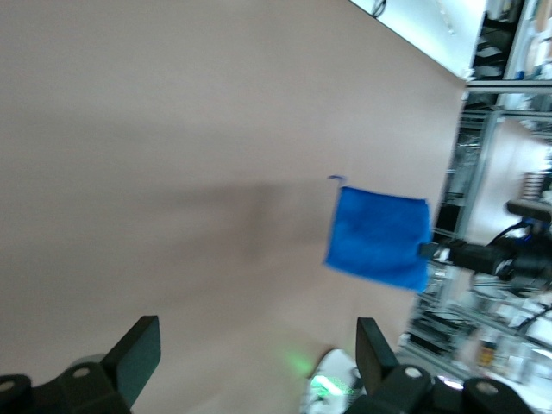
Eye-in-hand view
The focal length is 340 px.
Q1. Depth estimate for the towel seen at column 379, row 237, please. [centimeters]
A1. The towel seen at column 379, row 237 sits about 55.1 centimeters away.

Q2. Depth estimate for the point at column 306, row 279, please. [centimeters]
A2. The point at column 306, row 279 sits about 86.3 centimeters away.

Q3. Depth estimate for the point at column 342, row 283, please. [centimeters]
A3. The point at column 342, row 283 sits about 101.0 centimeters away.

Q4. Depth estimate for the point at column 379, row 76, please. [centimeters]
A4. The point at column 379, row 76 sits about 88.5 centimeters away.

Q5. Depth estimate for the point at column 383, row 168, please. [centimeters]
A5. The point at column 383, row 168 sits about 102.3 centimeters away.

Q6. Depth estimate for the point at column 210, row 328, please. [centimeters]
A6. The point at column 210, row 328 sits about 66.0 centimeters away.

